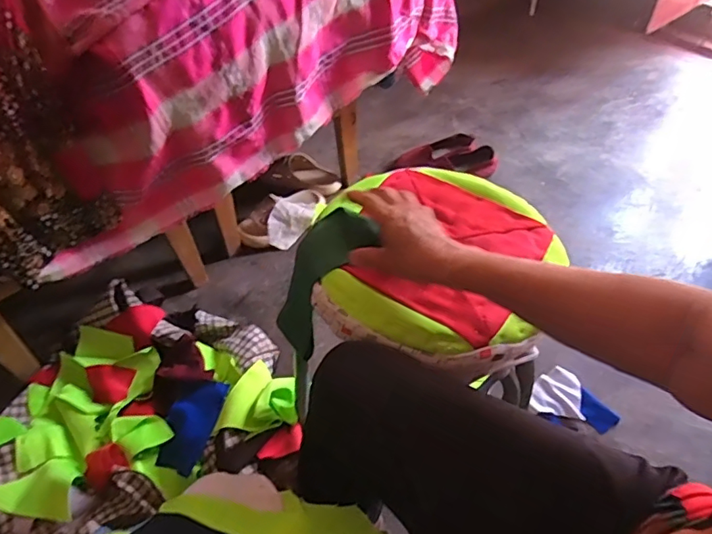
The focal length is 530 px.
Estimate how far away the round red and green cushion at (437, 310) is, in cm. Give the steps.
Opposite edges: (353, 186), (568, 264)
Physical span ≈ 26.8 cm
Span in the image = √((568 − 353)² + (264 − 186)²) = 229 px
Depth = focal length × physical span / span in the image = 530 × 26.8 / 229 = 62.0 cm
